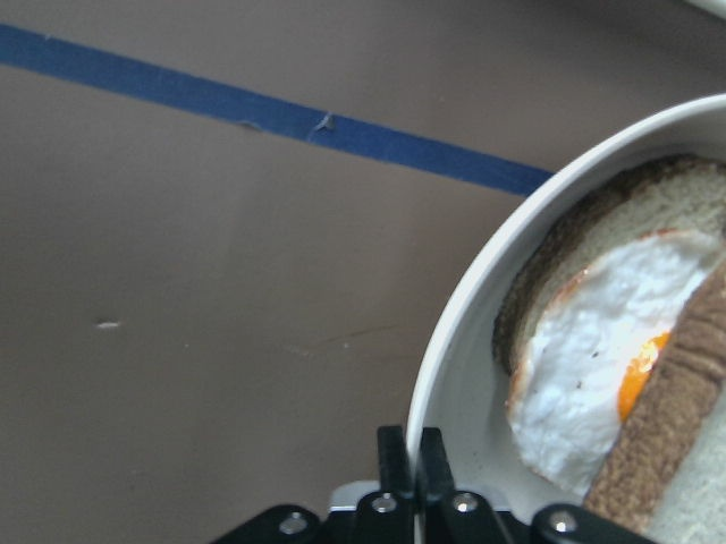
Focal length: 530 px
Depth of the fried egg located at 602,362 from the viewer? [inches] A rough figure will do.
6 inches
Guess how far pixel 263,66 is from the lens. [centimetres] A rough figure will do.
15 centimetres
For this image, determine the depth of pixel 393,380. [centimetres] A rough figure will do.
19 centimetres
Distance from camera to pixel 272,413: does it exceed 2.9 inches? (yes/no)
yes
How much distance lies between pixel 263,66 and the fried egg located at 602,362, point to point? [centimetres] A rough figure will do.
13 centimetres
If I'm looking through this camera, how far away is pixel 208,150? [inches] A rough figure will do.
6 inches
